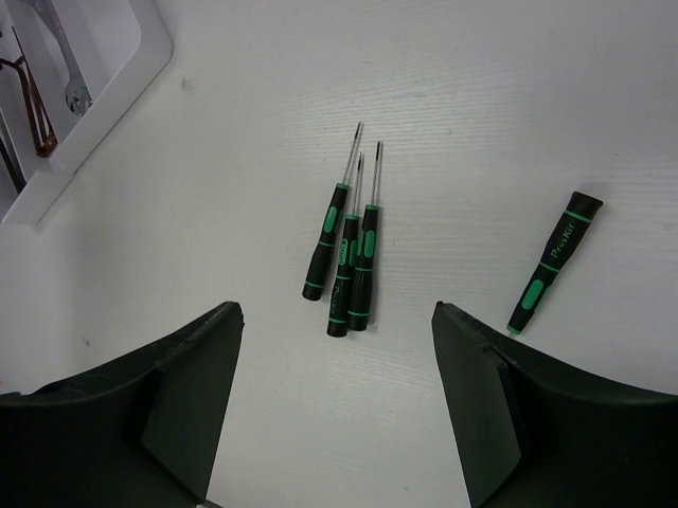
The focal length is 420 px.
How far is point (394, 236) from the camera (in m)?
0.32
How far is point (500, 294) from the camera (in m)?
0.28
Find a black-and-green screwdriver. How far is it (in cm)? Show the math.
Location: (361, 293)
Edge pixels: (356, 331), (382, 158)
Apparent size = √((382 - 356)² + (331 - 158)²) = 175 px
Physical size ≈ 13.3 cm
Distance from the camera = focal length × physical size / apparent size = 420 × 13.3 / 175 = 31.9 cm
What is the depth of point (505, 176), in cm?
27.5
